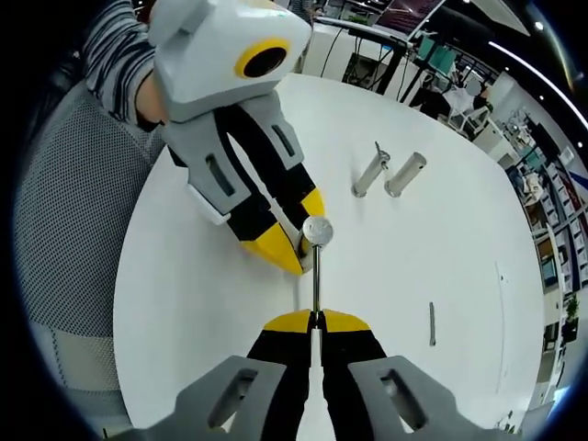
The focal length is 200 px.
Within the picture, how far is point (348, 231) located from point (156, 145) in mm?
279

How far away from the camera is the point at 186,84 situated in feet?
0.179

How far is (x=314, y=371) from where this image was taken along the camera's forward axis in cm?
12.8

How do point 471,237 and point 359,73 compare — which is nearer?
point 471,237

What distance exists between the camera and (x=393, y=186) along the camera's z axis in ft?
0.733

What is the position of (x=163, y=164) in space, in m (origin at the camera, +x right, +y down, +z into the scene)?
(-0.175, -0.074, 0.185)

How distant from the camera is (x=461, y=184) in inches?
12.02

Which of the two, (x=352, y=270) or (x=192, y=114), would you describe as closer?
(x=192, y=114)

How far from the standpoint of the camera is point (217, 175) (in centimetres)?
9.9

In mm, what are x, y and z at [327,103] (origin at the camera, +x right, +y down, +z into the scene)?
(40, -223, 307)

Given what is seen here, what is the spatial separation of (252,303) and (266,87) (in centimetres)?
15.9

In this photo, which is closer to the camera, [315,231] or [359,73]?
[315,231]

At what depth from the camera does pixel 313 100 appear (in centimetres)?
30.3

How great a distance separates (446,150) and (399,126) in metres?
0.147

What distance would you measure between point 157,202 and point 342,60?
192.0 cm

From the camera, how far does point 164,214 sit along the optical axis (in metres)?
0.160

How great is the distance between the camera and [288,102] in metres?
0.285

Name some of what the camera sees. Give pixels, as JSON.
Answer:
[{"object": "cotter pin", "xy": [314, 274]}]
